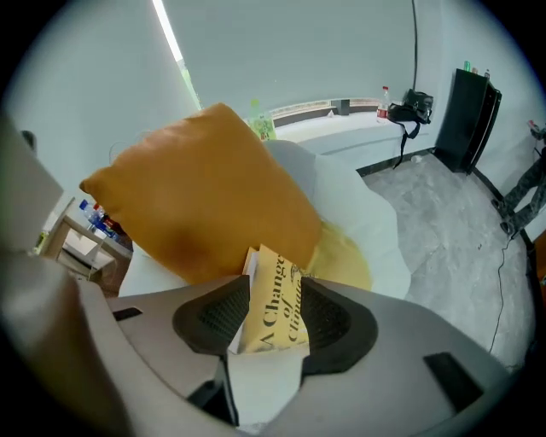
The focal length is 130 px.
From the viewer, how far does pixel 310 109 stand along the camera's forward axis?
671 mm

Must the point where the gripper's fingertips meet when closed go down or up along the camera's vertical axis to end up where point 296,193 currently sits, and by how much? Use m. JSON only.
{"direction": "up", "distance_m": 0.112}

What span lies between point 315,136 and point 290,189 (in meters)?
0.40

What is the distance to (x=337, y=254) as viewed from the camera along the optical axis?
1.205 ft

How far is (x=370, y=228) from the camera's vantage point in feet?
1.24

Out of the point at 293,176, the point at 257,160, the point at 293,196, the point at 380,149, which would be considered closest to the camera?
the point at 257,160

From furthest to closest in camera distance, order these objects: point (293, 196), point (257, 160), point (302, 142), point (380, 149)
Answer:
point (380, 149) → point (302, 142) → point (293, 196) → point (257, 160)

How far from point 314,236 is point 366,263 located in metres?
0.19

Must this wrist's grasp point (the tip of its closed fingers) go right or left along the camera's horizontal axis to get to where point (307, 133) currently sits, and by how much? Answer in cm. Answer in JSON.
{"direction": "right", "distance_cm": 16.3}

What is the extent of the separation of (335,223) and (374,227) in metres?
0.14

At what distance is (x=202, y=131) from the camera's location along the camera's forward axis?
195 millimetres

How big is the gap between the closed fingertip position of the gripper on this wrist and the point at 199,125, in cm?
28.0

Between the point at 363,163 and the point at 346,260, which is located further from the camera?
the point at 363,163

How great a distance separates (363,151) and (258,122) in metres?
0.63

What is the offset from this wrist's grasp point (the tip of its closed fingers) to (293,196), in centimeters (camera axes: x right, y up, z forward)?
(5.3, 10.0, 22.2)

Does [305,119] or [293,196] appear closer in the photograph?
[293,196]

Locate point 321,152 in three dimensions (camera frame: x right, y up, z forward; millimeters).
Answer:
(225, 314, 591)

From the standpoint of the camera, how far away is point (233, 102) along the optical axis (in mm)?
487

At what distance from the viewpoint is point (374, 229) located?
1.221 ft

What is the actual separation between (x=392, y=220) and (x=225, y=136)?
567 mm

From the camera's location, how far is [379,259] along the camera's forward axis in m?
0.34

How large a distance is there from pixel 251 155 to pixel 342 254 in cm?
37.4

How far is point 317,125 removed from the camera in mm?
614

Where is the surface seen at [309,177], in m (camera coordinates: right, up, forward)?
(0.123, 0.141, 0.463)

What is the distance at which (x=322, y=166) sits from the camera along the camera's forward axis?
0.46 meters

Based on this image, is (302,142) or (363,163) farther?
(363,163)

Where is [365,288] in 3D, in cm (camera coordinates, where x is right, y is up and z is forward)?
(25.7, -21.0, 29.9)
